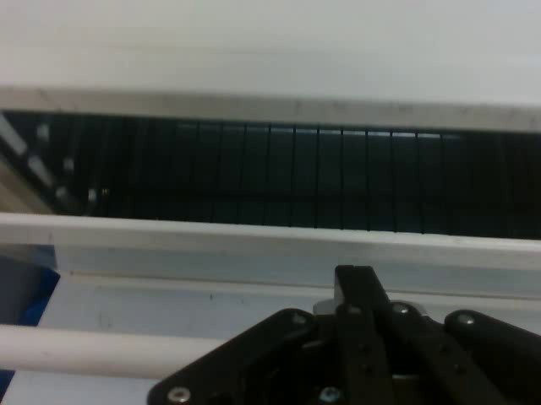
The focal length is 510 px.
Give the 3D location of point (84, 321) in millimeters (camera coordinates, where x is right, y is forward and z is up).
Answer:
(-171, 475, -111)

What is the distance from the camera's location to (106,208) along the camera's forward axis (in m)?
0.453

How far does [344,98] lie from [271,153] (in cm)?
31.3

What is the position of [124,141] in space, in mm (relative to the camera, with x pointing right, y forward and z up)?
(-140, 493, 58)

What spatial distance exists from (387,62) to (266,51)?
0.164ft

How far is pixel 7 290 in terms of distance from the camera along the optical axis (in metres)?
0.660

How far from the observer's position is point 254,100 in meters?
0.206

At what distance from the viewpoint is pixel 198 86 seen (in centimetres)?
20.9

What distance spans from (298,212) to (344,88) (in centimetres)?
28.9

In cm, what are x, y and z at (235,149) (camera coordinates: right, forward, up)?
(-3.6, 51.8, 5.3)

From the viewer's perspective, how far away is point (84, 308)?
1.576ft

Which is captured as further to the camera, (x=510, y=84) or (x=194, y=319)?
(x=194, y=319)

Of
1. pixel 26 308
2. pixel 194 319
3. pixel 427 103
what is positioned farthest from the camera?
pixel 26 308

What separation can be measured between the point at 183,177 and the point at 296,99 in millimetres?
316

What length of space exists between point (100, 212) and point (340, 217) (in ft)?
0.712

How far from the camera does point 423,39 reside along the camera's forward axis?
0.215 m

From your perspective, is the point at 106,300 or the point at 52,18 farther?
the point at 106,300

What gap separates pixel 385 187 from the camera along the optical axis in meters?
0.496

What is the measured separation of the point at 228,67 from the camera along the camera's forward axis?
212 mm

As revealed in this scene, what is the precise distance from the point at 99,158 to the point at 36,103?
0.227m

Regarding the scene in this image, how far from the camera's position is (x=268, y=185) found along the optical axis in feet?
1.645

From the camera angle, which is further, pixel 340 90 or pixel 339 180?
pixel 339 180

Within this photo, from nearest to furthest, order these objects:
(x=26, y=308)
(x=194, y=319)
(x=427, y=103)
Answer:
(x=427, y=103)
(x=194, y=319)
(x=26, y=308)
